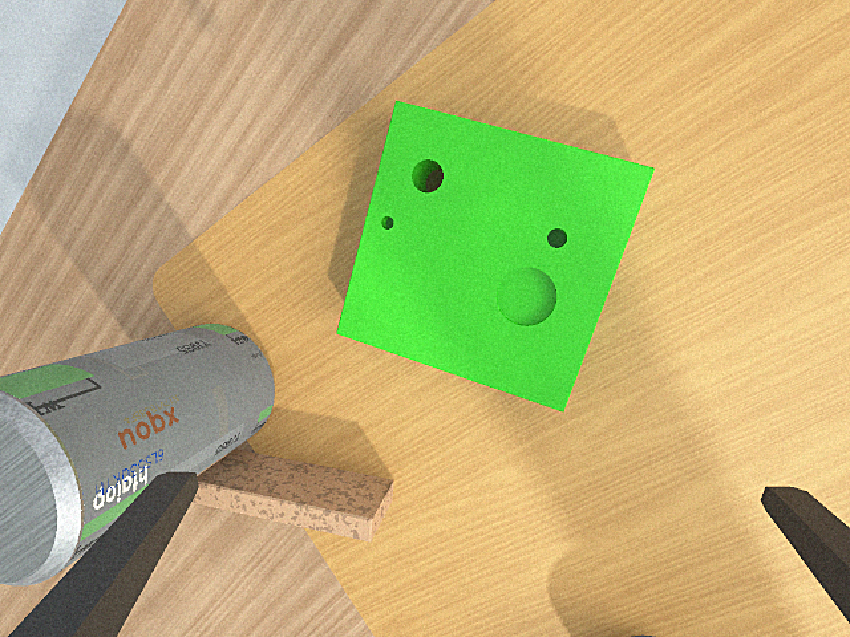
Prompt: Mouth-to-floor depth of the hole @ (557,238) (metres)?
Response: 0.011

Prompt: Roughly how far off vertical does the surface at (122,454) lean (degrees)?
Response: 0

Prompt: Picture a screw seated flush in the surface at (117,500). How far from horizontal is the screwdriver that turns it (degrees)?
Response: 0

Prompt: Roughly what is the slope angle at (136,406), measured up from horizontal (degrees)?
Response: 90

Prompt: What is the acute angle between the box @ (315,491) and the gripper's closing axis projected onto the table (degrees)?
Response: 4

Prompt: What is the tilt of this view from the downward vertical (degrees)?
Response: 15

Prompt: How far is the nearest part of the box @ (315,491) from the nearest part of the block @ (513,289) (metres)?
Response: 0.073

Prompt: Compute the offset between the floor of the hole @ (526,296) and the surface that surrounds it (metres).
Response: 0.004

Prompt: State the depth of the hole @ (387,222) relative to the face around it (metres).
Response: 0.007

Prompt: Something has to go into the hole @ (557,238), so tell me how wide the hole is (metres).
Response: 0.008

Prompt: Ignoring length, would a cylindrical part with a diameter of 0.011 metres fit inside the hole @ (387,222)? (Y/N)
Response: N

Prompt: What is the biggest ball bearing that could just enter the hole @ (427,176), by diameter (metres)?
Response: 0.013

